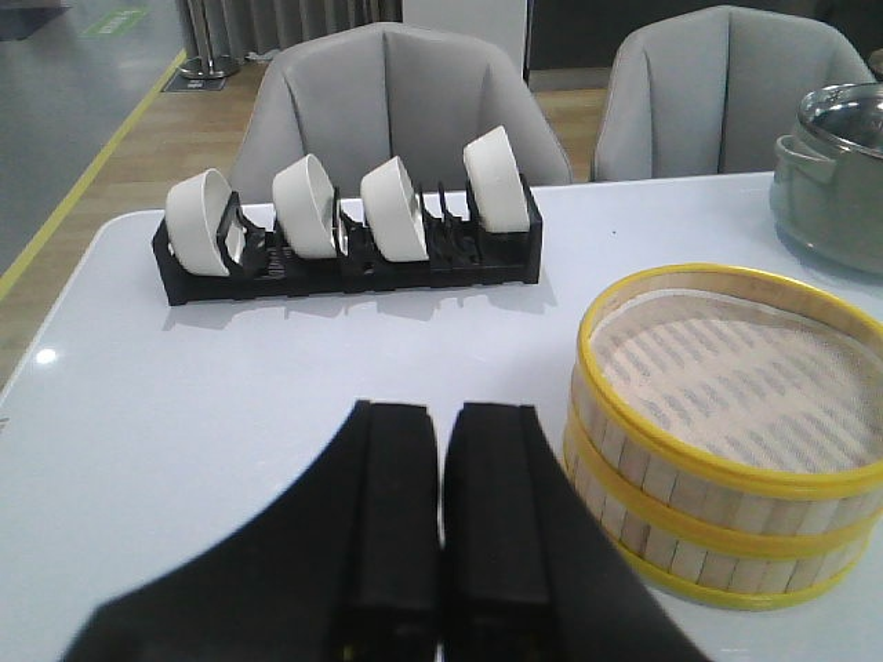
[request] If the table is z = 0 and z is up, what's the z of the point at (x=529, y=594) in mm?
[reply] Its height is 359 millimeters.
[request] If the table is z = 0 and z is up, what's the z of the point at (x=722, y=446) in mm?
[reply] Its height is 105 millimeters.
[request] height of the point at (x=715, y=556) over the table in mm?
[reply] Its height is 49 millimeters.
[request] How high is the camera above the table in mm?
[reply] It's 427 millimeters up.
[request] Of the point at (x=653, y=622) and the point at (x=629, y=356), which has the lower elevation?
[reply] It's the point at (x=629, y=356).
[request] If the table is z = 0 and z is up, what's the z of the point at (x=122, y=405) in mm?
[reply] Its height is 0 millimeters.
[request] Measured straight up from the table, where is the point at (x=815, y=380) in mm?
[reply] Its height is 99 millimeters.
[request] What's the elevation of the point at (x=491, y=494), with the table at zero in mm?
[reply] Its height is 354 millimeters.
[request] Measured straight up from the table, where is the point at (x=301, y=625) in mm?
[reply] Its height is 366 millimeters.
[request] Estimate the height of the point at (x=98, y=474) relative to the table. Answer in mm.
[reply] It's 0 millimeters up.
